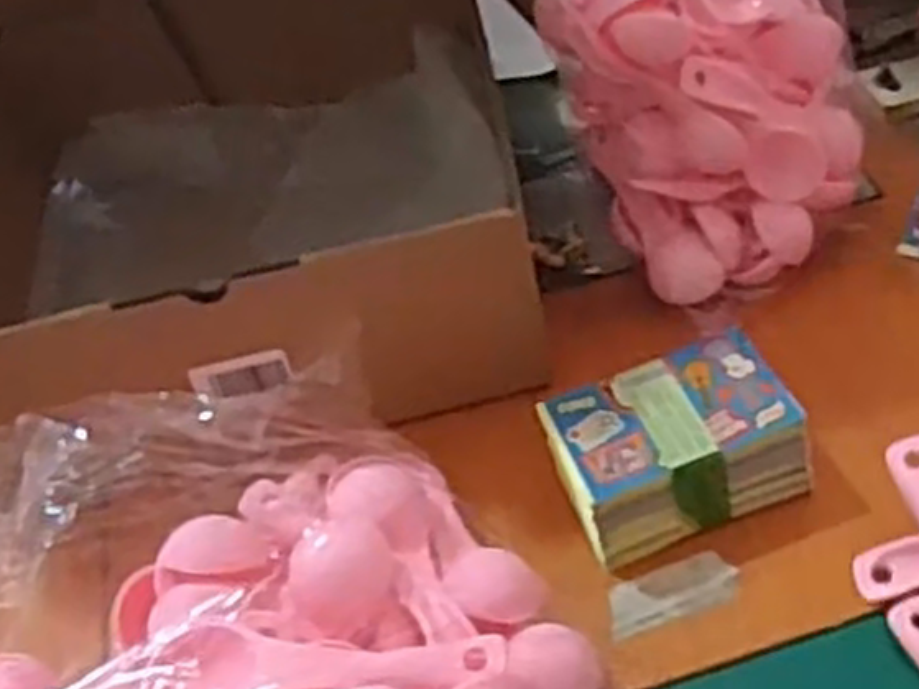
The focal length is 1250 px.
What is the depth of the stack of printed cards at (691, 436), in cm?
51.2
